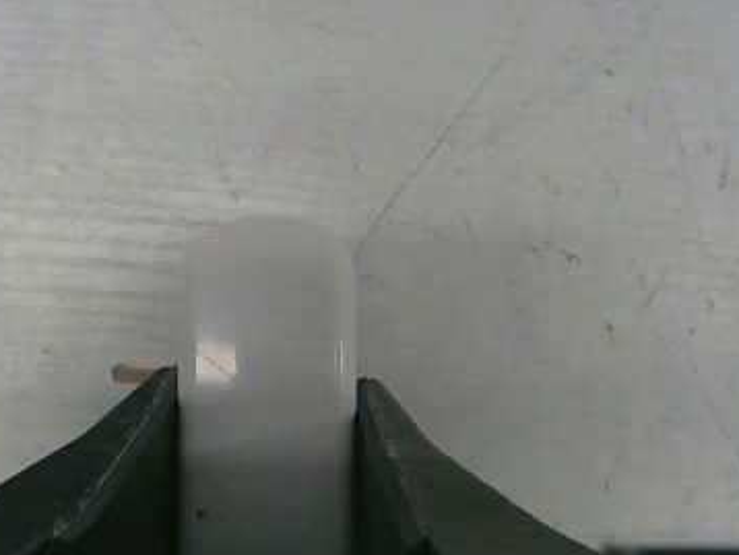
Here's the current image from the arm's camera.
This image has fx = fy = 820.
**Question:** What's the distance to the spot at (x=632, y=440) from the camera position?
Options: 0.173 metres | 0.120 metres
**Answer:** 0.173 metres

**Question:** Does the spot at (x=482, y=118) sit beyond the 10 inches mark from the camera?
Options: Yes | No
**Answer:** No

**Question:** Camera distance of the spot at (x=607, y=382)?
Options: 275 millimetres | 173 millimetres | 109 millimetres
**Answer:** 173 millimetres

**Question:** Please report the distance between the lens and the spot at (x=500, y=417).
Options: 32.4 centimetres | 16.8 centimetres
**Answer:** 16.8 centimetres

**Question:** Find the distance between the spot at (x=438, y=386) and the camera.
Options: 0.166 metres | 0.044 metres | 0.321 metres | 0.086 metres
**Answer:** 0.166 metres

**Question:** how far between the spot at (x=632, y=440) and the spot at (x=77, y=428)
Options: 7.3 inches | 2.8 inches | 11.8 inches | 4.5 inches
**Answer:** 4.5 inches

